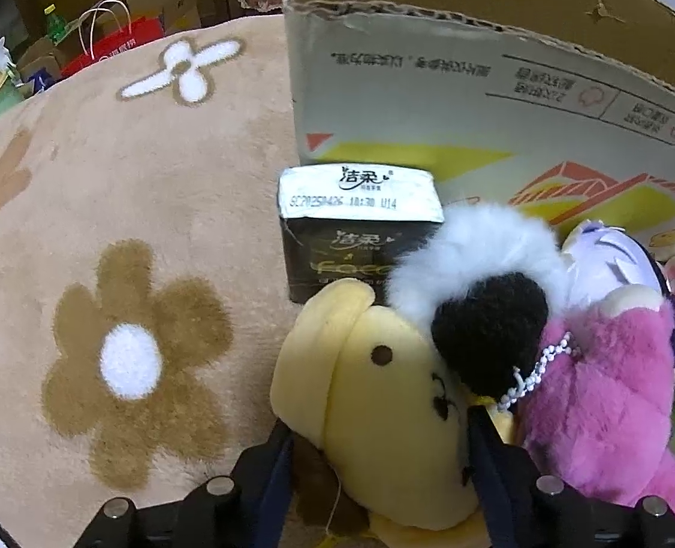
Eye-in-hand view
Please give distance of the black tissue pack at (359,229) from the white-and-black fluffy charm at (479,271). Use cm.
3.4 cm
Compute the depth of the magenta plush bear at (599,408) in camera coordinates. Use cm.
7.3 cm
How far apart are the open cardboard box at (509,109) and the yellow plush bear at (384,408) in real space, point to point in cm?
8.7 cm
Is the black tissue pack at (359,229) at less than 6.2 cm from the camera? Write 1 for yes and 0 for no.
0
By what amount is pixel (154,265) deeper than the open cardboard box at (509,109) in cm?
8.0 cm
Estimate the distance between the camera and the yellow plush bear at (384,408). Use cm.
9.4 cm
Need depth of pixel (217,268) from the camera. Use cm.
16.1 cm
